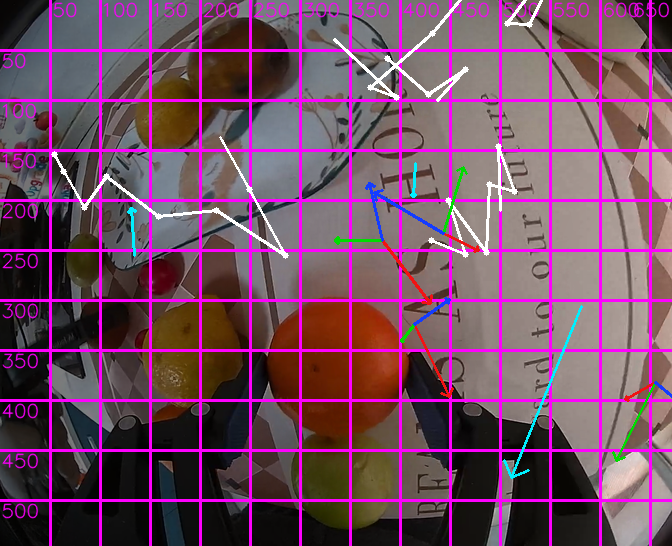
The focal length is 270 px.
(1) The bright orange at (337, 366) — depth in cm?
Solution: Maybe 8.9 centimetres.
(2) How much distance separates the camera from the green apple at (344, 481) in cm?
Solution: Around 9.5 centimetres.
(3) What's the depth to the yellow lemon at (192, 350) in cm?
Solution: 11.3 centimetres from the camera.
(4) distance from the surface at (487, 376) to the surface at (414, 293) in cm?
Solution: I get 6.1 centimetres.
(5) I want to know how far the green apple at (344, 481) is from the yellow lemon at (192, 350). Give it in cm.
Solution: About 9.5 centimetres.
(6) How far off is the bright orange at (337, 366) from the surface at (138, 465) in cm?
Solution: ~7.3 centimetres
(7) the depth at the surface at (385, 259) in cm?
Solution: Roughly 13.4 centimetres.
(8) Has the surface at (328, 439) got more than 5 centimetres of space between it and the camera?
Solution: yes
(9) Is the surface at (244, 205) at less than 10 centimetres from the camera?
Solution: no
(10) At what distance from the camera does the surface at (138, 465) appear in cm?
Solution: Around 4.2 centimetres.
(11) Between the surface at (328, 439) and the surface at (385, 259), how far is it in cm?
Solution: I get 9.5 centimetres.
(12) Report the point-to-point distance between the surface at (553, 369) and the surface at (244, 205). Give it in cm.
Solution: It's about 19.5 centimetres.
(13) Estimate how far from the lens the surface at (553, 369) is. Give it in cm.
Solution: Roughly 10.4 centimetres from the viewpoint.
